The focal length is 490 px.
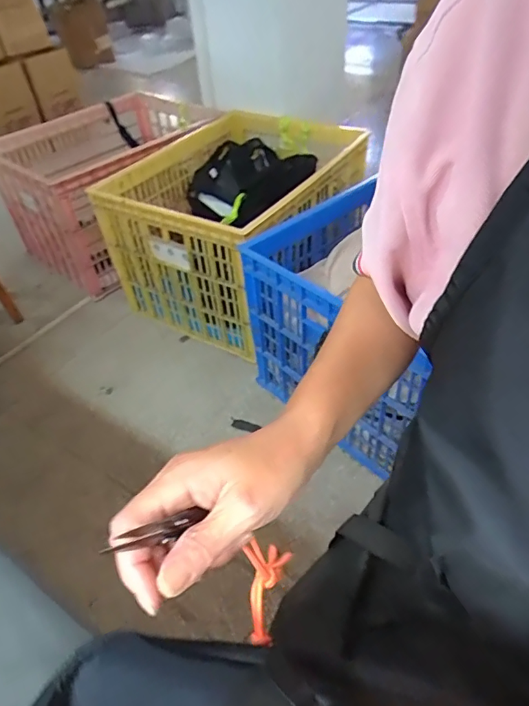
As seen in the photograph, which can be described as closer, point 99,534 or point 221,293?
point 99,534

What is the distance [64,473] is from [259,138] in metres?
1.459

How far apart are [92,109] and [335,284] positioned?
1712 millimetres

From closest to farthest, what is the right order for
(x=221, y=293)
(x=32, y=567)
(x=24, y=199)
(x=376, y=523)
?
(x=376, y=523) < (x=32, y=567) < (x=221, y=293) < (x=24, y=199)

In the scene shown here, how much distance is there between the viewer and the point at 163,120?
226.3cm

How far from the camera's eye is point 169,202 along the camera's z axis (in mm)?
1931

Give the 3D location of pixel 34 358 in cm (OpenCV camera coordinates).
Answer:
(-89.8, 2.1, 190.8)

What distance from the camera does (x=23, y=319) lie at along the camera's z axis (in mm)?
2278

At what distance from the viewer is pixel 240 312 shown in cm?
161.6

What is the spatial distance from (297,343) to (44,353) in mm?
1120

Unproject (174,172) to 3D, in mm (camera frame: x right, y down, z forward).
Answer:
(-348, -695, 1885)

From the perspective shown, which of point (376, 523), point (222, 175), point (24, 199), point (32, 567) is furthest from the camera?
point (24, 199)

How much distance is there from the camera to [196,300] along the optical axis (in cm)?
170.8

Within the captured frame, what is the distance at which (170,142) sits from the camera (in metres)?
1.879

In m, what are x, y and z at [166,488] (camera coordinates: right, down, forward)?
(-0.049, 0.067, 0.243)

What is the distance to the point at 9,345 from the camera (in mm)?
2198

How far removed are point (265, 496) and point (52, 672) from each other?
0.208 metres

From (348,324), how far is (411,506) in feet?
0.467

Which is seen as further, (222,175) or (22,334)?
(22,334)

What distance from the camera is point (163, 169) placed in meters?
1.846

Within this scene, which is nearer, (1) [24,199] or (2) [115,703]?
(2) [115,703]

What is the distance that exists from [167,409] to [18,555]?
0.597 meters

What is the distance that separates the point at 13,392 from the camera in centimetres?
180.0
